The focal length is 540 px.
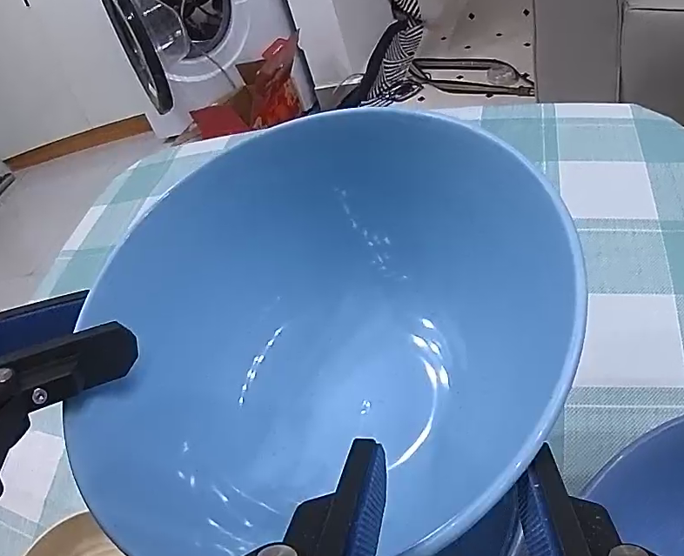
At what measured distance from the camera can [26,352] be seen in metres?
0.143

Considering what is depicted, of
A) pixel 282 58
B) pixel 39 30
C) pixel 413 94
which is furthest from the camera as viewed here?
pixel 39 30

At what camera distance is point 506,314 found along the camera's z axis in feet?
0.522

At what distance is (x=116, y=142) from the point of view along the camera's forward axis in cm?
200.9

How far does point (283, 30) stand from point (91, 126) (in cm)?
104.9

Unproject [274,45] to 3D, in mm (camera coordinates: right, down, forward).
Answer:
(-189, -582, 1253)

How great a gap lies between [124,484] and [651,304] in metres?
0.315

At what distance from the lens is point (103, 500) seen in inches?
5.18

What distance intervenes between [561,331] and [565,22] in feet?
3.478

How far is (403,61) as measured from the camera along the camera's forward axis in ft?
5.444

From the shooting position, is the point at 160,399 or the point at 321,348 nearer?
the point at 160,399

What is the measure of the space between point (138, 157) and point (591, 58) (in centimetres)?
149.7

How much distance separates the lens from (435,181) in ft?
0.593

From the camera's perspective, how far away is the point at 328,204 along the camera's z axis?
0.680ft

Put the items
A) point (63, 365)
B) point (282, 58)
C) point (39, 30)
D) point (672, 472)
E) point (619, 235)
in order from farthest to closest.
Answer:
point (39, 30), point (282, 58), point (619, 235), point (672, 472), point (63, 365)

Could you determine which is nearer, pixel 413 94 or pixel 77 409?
pixel 77 409

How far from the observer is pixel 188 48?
1379 mm

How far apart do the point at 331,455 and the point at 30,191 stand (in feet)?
7.820

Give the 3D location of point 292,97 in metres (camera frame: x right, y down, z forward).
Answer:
(-0.154, -0.514, 1.463)

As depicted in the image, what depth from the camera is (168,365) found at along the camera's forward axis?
0.194 m

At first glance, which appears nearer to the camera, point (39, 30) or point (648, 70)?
point (648, 70)

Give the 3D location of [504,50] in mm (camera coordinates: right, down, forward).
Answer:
(489, -747, 1556)

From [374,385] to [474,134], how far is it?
9.8 cm
